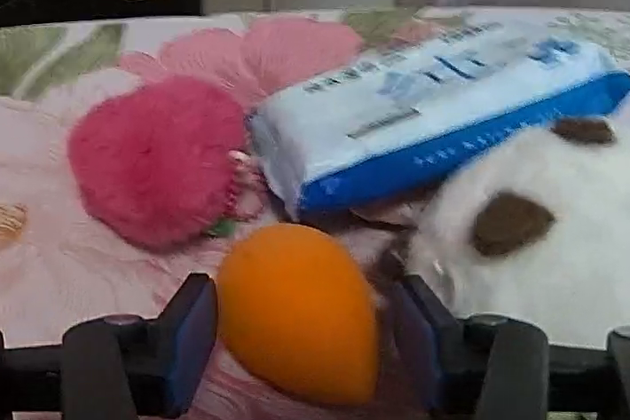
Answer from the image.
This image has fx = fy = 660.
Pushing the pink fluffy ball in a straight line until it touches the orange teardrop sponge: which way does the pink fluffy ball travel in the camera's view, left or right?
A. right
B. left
A
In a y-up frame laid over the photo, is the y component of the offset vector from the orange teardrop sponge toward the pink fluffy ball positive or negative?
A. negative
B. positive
B
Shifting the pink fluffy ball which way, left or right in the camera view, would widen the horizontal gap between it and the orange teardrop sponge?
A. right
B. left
B
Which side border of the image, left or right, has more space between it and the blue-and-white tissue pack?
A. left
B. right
A
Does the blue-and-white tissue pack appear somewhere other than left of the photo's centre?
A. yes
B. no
A
